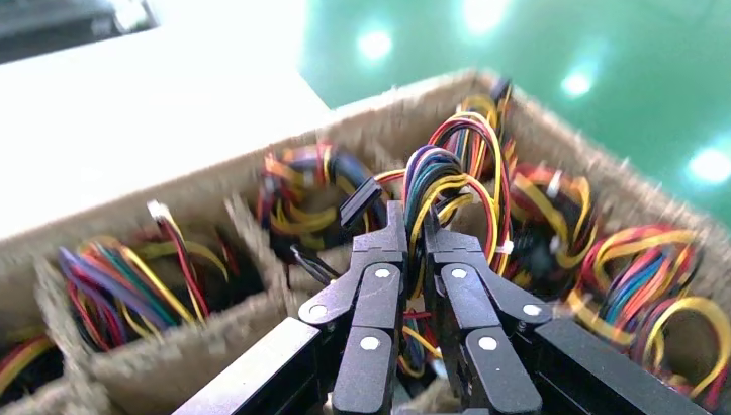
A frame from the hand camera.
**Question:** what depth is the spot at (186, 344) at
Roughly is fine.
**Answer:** 0.21 m.

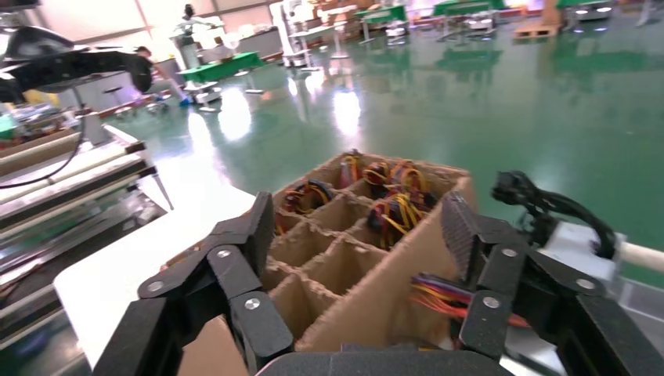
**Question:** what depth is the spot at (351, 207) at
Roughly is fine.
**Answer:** 0.50 m.

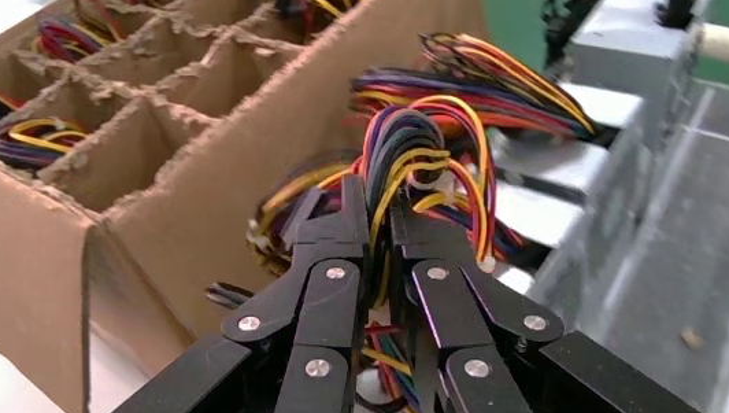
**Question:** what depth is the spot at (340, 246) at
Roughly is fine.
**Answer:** 0.13 m.

